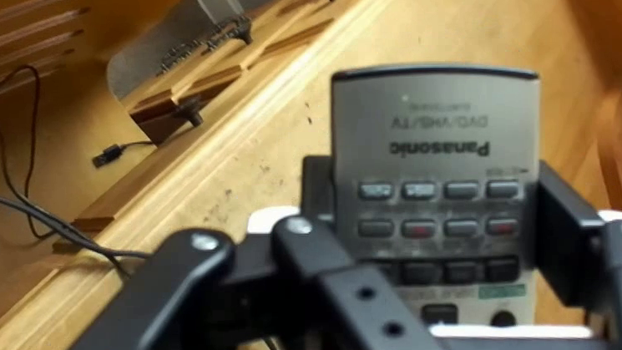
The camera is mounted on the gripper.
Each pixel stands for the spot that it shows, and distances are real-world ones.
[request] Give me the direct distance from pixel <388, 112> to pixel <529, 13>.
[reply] 56.9 cm
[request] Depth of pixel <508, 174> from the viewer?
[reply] 14.7 cm
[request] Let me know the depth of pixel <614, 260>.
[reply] 11.1 cm
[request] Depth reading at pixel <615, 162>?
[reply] 71.1 cm
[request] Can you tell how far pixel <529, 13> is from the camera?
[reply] 64.7 cm
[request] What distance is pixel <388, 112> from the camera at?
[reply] 14.5 cm
